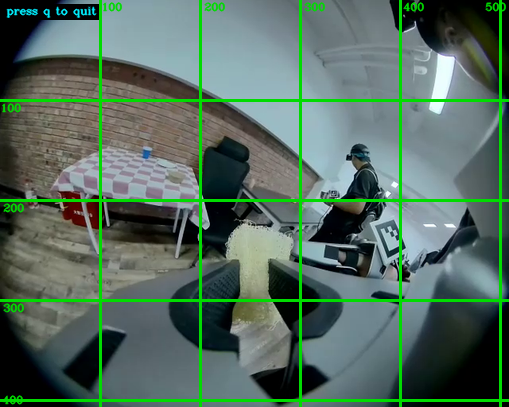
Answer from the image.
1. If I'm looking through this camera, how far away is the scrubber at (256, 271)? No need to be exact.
That's 0.1 meters.
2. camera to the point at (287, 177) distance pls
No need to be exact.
Maybe 2.0 meters.
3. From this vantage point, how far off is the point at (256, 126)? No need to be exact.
It's about 1.2 meters away.
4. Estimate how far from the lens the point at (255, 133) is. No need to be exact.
The depth is 1.3 meters.
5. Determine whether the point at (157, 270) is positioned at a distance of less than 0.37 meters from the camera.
No
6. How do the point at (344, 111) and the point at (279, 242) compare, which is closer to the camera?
The nearer one is the point at (279, 242).
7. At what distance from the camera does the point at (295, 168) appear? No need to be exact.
Its depth is about 2.0 meters.
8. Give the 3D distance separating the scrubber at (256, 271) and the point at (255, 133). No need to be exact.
Around 1.5 meters.
